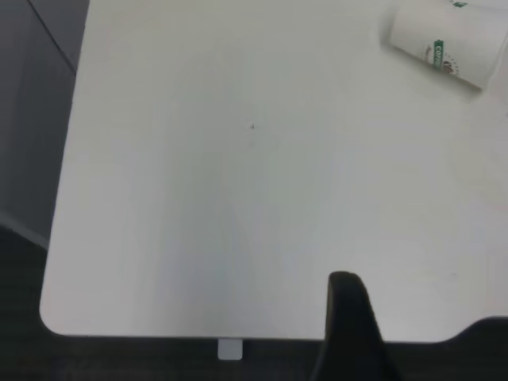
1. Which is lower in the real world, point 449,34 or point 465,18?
Point 449,34
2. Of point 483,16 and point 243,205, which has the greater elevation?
Point 483,16
